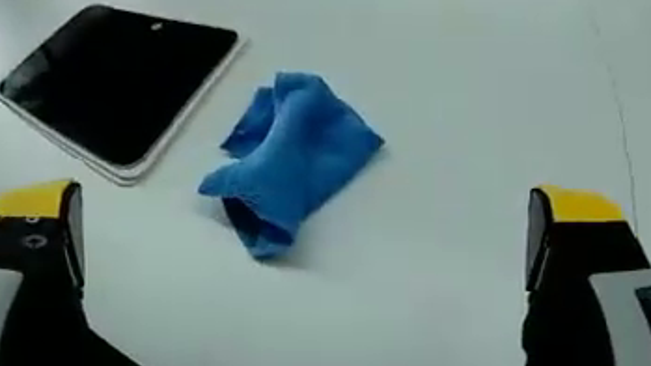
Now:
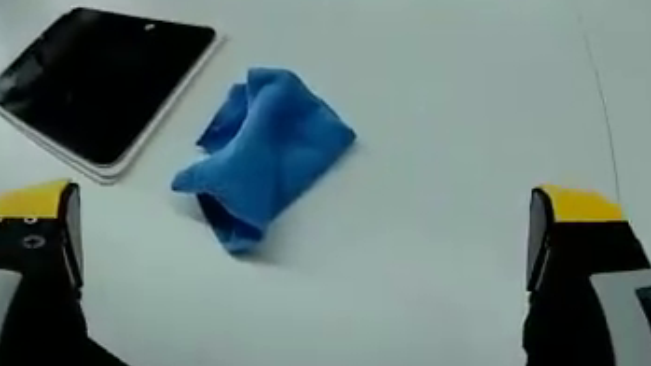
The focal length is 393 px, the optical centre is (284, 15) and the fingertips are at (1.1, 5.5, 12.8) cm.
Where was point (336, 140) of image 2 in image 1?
[363, 146]
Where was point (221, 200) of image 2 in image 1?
[251, 205]
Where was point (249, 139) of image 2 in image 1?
[280, 143]
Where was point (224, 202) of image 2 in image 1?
[255, 207]
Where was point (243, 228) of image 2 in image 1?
[273, 233]
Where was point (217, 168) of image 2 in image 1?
[250, 173]
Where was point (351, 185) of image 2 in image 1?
[376, 192]
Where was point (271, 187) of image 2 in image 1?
[301, 192]
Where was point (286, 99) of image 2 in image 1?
[316, 104]
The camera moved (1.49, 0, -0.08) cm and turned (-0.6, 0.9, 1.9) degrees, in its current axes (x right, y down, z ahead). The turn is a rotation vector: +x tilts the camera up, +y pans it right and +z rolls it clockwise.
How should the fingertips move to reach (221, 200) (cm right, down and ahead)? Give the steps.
In image 1: (251, 205)
Lens distortion: too large to triangulate
Depth: about 17.6 cm
Right of the camera: about -3.1 cm
Down from the camera: about 9.1 cm
Offset = (right, down, depth) - fingertips = (-3.1, 9.1, 17.6) - (1.1, 5.5, 12.8) = (-4.2, 3.6, 4.8) cm
Would the fingertips close on that exact spot? no
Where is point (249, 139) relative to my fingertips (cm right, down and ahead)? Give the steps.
In image 1: (280, 143)
Lens distortion: small
Without the rotation = (280, 143) rotated by (0.6, -0.9, -1.9) degrees = (278, 139)
Parallax in x = 278 - 249 = 29 px
Pixels from centre = 278 - 284 = -6 px
Depth = (focal length * move right - pixels from centre * move ahead) / parallax = (393 * 1.49 - (-6) * (-0.08)) / 29 = (585.57 - 0.48) / 29 = 585.09 / 29 = 20.2 cm
Right of the camera: about -1.9 cm
Down from the camera: about 6.6 cm
Offset = (right, down, depth) - fingertips = (-1.9, 6.6, 20.2) - (1.1, 5.5, 12.8) = (-3.0, 1.1, 7.4) cm
Would the fingertips close on that exact spot? no
